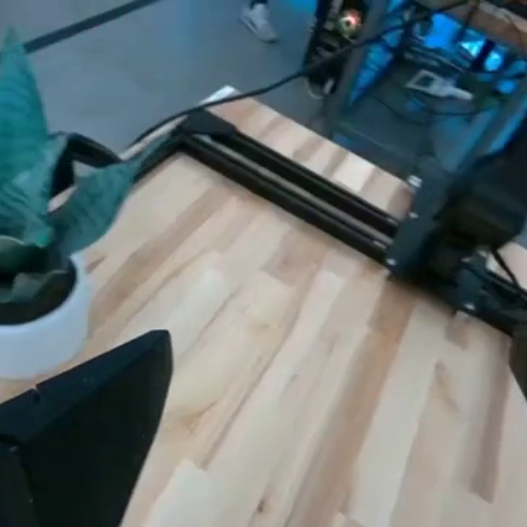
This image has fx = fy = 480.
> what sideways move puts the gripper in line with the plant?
Approximately 152 millimetres left.
